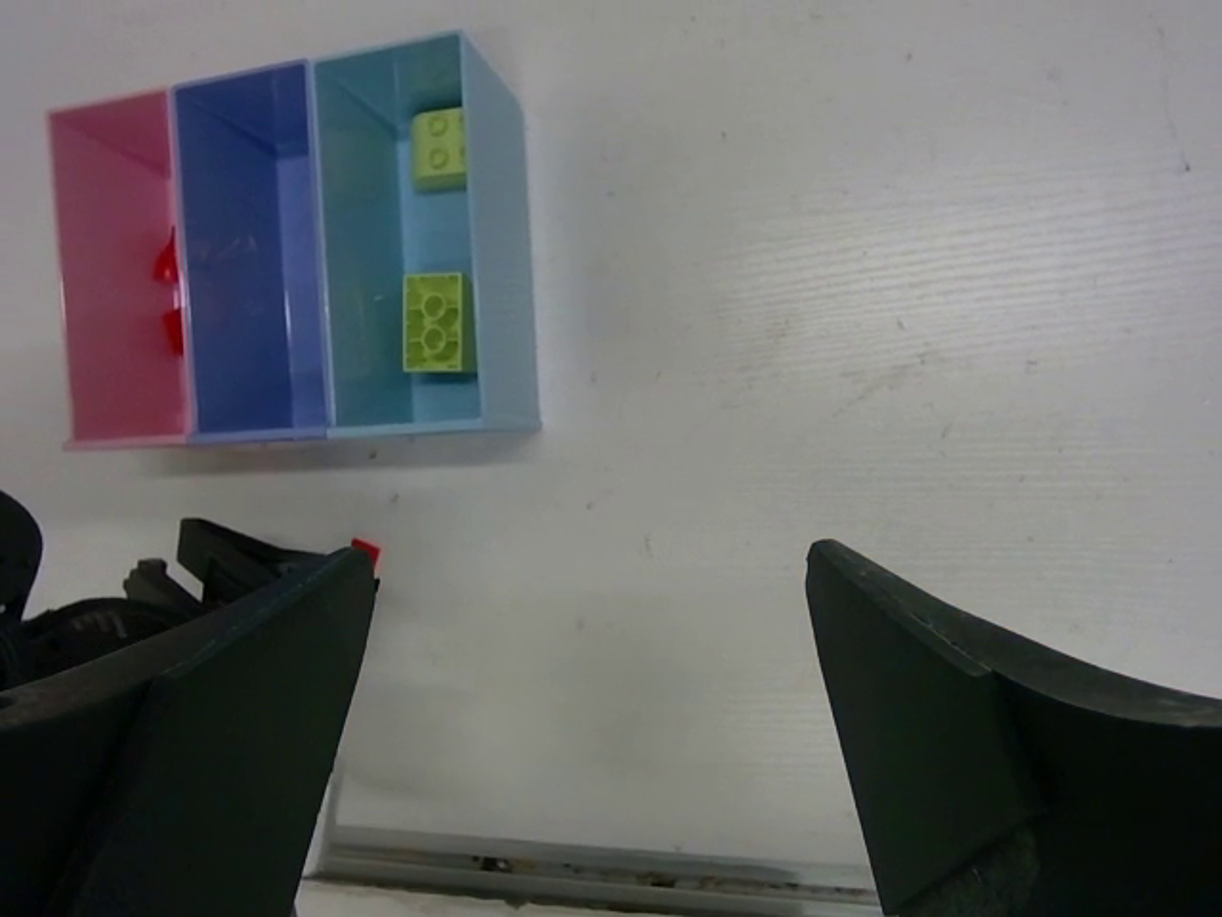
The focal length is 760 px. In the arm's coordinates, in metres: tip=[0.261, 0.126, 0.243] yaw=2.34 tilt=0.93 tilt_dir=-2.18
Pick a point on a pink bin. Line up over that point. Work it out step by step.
Pink bin: pixel (105, 191)
Spot straight below the gripper: (722, 515)
Offset right in the picture ≈ -0.311 m
Offset up in the picture ≈ 0.170 m
Picture right, in the arm's axes = (cos(yaw), sin(yaw)) = (cos(2.34), sin(2.34)) = (-0.696, 0.718)
Picture up, in the arm's axes = (-sin(yaw), cos(yaw)) = (-0.718, -0.696)
Move = offset right × picture right + offset up × picture up = -0.311 × (-0.696, 0.718) + 0.170 × (-0.718, -0.696) = (0.094, -0.342) m
Goal = tip + move = (0.261, 0.126) + (0.094, -0.342) = (0.355, -0.216) m
Distance to move = √(0.094² + (-0.342)²) = 0.355 m
Already lined up (within 0.02 m)? 0.355 ≥ 0.02, so no
